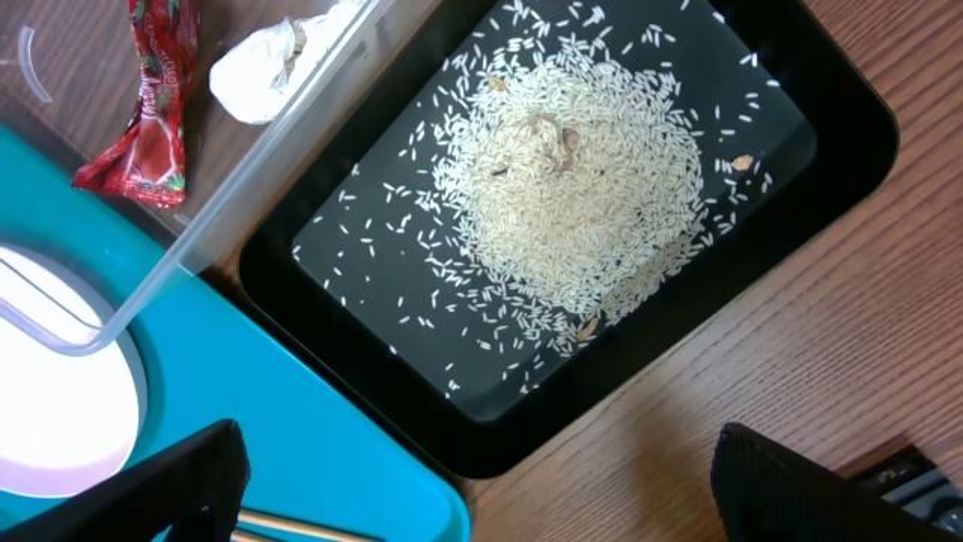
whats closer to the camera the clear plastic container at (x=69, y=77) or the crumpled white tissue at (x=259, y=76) the crumpled white tissue
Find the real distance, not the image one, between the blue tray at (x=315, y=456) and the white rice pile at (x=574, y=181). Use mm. roughly 249mm
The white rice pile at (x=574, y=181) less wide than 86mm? no
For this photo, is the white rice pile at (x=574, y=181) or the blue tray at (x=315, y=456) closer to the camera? the white rice pile
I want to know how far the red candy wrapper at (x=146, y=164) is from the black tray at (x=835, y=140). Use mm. roughly 357mm
